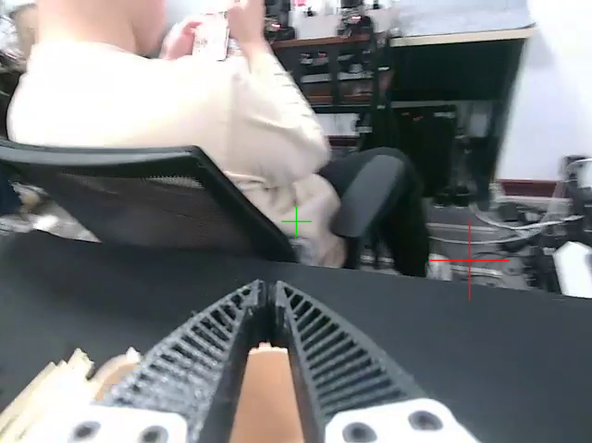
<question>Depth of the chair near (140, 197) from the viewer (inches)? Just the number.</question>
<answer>20.0</answer>
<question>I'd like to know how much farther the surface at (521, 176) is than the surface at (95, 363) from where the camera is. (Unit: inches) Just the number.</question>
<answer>44.3</answer>
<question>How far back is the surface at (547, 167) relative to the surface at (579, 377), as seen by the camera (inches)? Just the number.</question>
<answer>44.5</answer>
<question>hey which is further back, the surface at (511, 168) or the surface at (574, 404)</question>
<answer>surface at (511, 168)</answer>
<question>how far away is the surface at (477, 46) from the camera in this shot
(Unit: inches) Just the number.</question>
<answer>49.8</answer>
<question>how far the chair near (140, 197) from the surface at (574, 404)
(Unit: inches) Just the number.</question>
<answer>19.2</answer>
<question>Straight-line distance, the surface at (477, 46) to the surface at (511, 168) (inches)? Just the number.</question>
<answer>20.3</answer>
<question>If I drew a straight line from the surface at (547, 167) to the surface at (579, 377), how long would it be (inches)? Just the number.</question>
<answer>53.0</answer>
